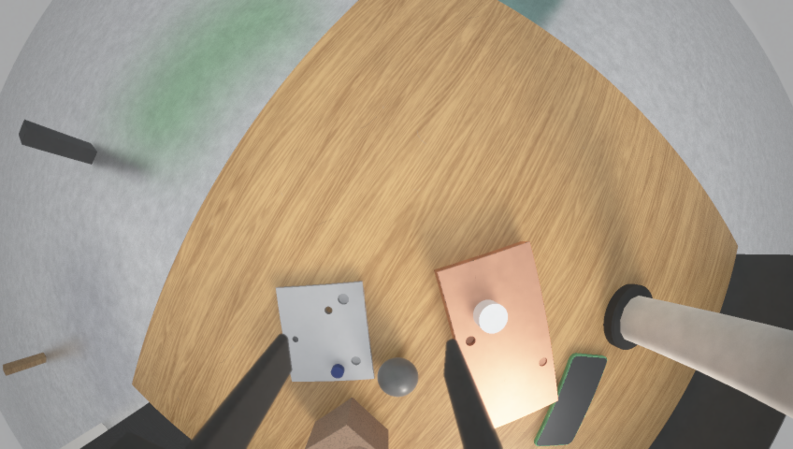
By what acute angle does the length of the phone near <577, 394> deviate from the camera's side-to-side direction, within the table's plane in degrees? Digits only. 75
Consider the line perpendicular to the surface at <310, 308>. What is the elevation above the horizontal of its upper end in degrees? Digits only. 90
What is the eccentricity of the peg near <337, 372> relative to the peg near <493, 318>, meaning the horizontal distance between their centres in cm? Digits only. 17
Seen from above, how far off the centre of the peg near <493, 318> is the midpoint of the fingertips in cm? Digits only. 11
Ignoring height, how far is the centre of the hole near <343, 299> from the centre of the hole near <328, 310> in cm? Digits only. 2
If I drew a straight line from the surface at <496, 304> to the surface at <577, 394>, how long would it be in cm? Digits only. 21
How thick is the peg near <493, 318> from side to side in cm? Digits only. 3
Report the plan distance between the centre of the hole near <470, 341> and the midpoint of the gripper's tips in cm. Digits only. 11
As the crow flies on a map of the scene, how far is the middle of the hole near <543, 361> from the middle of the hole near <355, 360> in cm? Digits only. 21
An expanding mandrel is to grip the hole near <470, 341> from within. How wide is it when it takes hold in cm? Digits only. 1
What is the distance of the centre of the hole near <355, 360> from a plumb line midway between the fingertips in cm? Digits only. 9
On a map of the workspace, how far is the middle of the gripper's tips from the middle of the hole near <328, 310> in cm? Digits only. 6
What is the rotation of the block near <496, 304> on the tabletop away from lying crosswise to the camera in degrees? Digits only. 74
